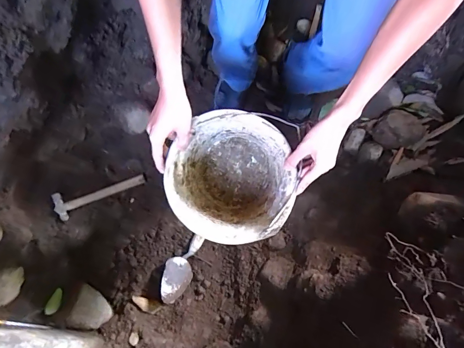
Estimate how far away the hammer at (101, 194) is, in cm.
98.5
